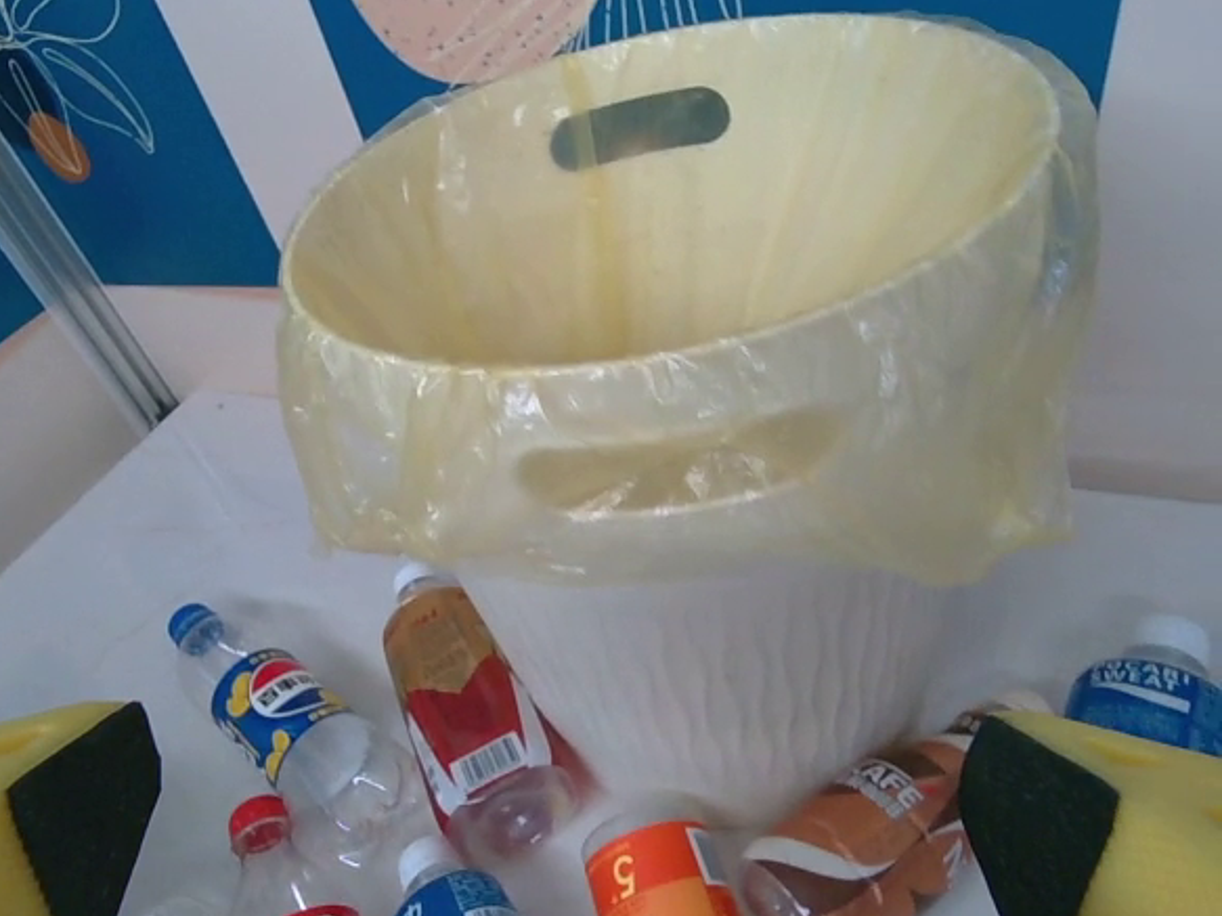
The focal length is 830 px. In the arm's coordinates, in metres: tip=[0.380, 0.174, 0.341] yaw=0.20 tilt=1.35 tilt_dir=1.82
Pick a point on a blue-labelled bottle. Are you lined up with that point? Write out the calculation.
Blue-labelled bottle: at (348, 782)
Spot straight below the gripper: below the image
Gap right in the image ≈ -0.170 m
Gap up in the image ≈ 0.158 m
Image right, in the arm's axes = (cos(yaw), sin(yaw)) = (cos(0.20), sin(0.20)) = (0.980, 0.199)
Image up, in the arm's axes = (-sin(yaw), cos(yaw)) = (-0.199, 0.980)
Move = gap right * image right + gap up * image up = -0.170 * (0.980, 0.199) + 0.158 * (-0.199, 0.980) = (-0.198, 0.121) m
Target = tip + move = (0.380, 0.174) + (-0.198, 0.121) = (0.182, 0.295) m
Distance to move = sqrt((-0.198)^2 + 0.121^2) = 0.232 m
Lined up (within 0.02 m)? 0.232 >= 0.02, so no
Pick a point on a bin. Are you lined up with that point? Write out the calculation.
Bin: at (722, 485)
Spot straight below the gripper: below the image
Gap right in the image ≈ 0.029 m
Gap up in the image ≈ 0.112 m
Image right, in the arm's axes = (cos(yaw), sin(yaw)) = (cos(0.20), sin(0.20)) = (0.980, 0.199)
Image up, in the arm's axes = (-sin(yaw), cos(yaw)) = (-0.199, 0.980)
Move = gap right * image right + gap up * image up = 0.029 * (0.980, 0.199) + 0.112 * (-0.199, 0.980) = (0.006, 0.116) m
Target = tip + move = (0.380, 0.174) + (0.006, 0.116) = (0.386, 0.290) m
Distance to move = sqrt(0.006^2 + 0.116^2) = 0.116 m
Lined up (within 0.02 m)? 0.116 >= 0.02, so no
